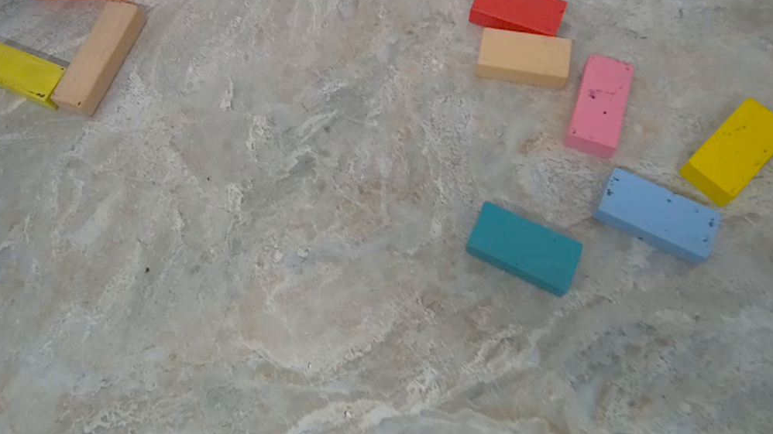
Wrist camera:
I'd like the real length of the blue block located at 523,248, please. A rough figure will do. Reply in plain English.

around 60 mm

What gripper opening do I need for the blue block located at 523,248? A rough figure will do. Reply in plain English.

That'd be about 32 mm.

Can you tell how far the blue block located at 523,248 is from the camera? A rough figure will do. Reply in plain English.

It's 304 mm away.

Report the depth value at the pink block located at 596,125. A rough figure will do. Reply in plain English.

328 mm or so.

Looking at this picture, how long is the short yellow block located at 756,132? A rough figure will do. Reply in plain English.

close to 65 mm

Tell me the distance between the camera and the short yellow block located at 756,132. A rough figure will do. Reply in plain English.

About 314 mm from the camera.

